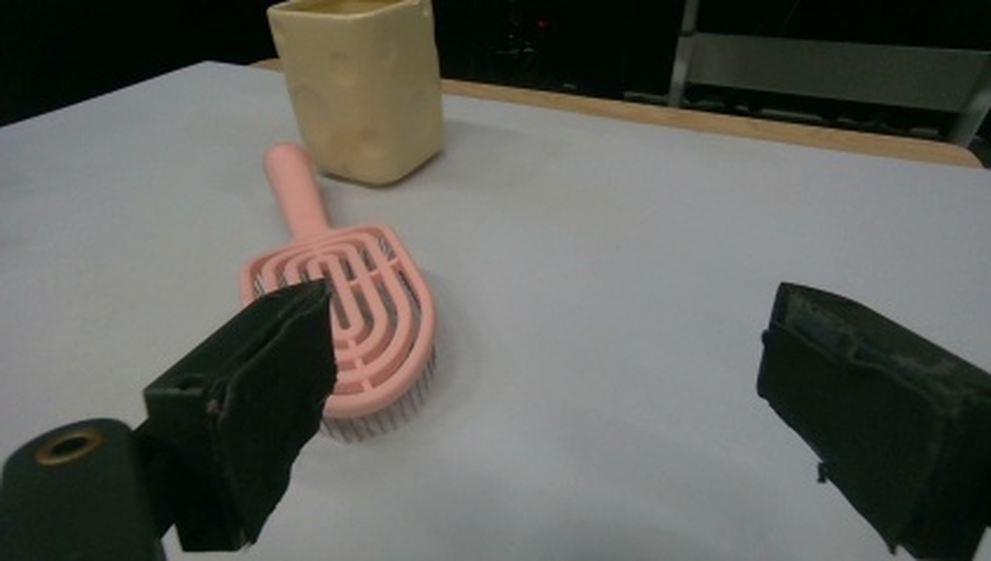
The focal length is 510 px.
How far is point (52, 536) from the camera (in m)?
0.05
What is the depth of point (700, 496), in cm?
17.2
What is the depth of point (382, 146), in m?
0.33
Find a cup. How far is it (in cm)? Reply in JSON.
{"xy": [356, 47], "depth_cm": 29.2}
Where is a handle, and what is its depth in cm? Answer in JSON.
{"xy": [286, 160], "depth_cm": 31.8}
